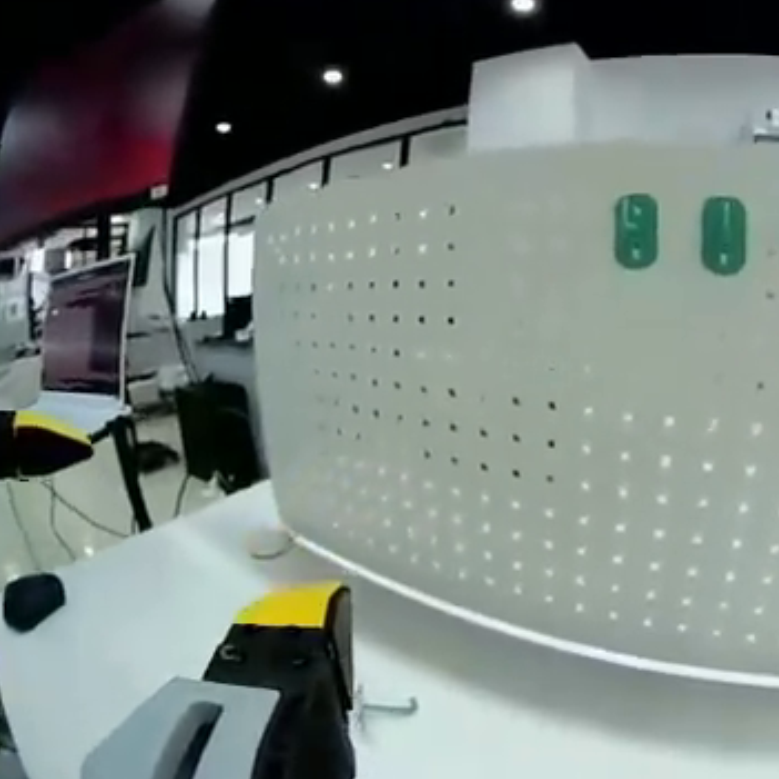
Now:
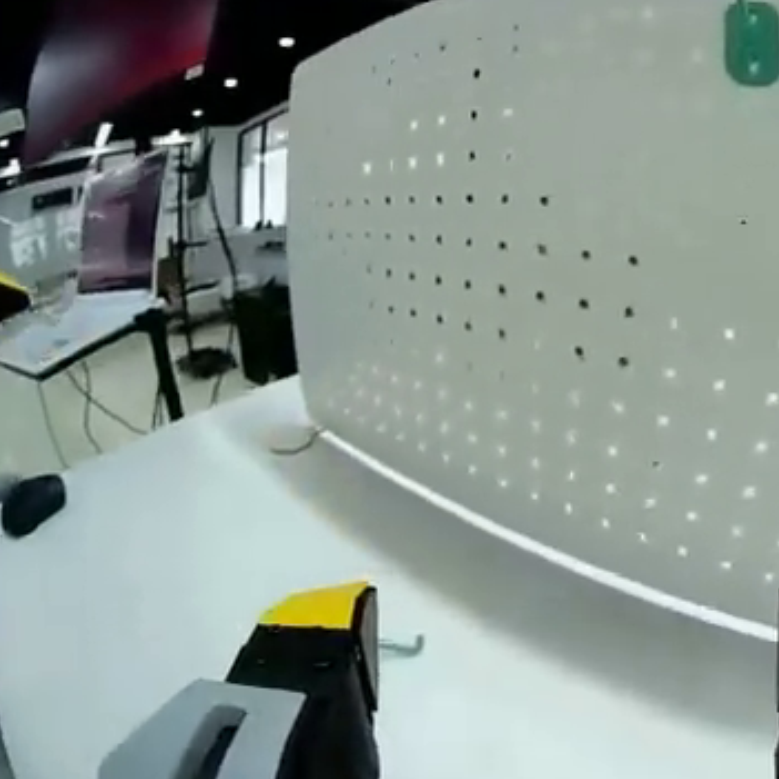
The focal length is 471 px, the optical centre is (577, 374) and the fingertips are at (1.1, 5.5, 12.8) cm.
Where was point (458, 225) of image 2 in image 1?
[412, 374]
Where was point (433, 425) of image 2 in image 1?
[400, 530]
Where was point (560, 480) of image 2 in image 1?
[508, 569]
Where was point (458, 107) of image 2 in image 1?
[408, 273]
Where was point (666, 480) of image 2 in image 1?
[591, 563]
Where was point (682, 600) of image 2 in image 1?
[615, 653]
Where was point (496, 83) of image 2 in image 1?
[438, 254]
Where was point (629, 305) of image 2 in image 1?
[551, 438]
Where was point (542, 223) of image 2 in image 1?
[481, 374]
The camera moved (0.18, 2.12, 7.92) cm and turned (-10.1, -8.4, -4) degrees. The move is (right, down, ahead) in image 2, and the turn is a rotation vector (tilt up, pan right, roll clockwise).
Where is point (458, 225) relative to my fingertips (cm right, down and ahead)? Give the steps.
Match in image 1: (412, 374)
Lens distortion: too large to triangulate
Depth by eye ~ 26.3 cm
Right of the camera ~ -7.1 cm
Down from the camera ~ -8.9 cm
Offset = (right, down, depth) - fingertips = (-7.1, -8.9, 26.3) - (1.1, 5.5, 12.8) = (-8.2, -14.4, 13.5) cm
Between the fingers? no
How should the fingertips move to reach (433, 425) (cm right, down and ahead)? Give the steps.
Match in image 1: (400, 530)
Lens distortion: too large to triangulate
Depth by eye ~ 32.5 cm
Right of the camera ~ -10.3 cm
Down from the camera ~ 3.6 cm
Offset = (right, down, depth) - fingertips = (-10.3, 3.6, 32.5) - (1.1, 5.5, 12.8) = (-11.4, -1.9, 19.7) cm
Between the fingers? no
